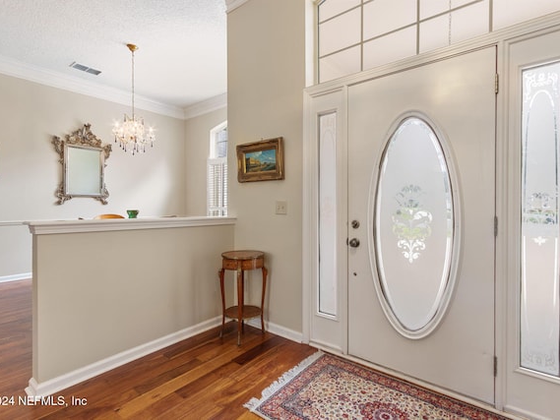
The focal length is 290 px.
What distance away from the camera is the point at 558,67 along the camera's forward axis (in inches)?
56.6

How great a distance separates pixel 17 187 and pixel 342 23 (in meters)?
5.12

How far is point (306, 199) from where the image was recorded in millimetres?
2441

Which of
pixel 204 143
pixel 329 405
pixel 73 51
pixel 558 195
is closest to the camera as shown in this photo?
pixel 558 195

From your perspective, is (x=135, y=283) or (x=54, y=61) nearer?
(x=135, y=283)

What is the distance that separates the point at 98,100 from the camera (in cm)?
543

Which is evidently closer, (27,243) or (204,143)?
(27,243)

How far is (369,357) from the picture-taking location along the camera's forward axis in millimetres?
2112

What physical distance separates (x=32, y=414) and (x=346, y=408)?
178cm

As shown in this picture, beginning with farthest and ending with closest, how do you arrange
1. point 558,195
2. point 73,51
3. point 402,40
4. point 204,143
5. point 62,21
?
point 204,143 > point 73,51 > point 62,21 > point 402,40 > point 558,195

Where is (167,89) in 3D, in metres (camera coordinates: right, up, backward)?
(-2.06, 2.24, -5.55)

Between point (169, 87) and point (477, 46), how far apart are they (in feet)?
16.8

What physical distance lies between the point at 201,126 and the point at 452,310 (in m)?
5.88

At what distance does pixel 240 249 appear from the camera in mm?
2999

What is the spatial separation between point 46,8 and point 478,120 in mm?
4371

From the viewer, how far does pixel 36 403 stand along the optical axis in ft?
5.97

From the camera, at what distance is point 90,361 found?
210cm

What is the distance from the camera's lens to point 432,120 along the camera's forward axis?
5.96ft

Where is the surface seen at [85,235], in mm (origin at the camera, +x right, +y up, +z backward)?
(-1334, -176, -2085)

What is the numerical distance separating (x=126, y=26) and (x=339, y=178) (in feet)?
10.8

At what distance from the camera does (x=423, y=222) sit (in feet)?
6.15

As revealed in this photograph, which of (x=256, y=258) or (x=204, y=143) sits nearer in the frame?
(x=256, y=258)

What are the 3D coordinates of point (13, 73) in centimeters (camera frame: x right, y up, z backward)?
(-395, 203, -456)
